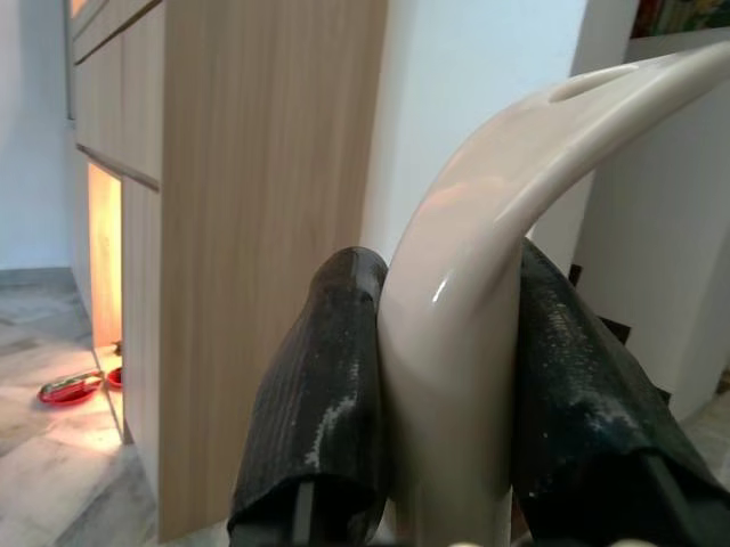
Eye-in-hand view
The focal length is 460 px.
(1) Report the depth value at point 94,517. Answer in cm.
Solution: 98.3
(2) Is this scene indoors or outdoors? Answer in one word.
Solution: Indoors
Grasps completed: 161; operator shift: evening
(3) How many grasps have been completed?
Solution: 161 grasps
(4) I want to know how far the dustpan handle at 479,262 is from the camera. Answer in cm.
Solution: 5.6
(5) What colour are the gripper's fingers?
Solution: Black
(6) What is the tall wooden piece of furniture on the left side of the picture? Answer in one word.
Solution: Cabinet
(7) i need the depth for point 88,527
Answer in cm.
Solution: 95.9
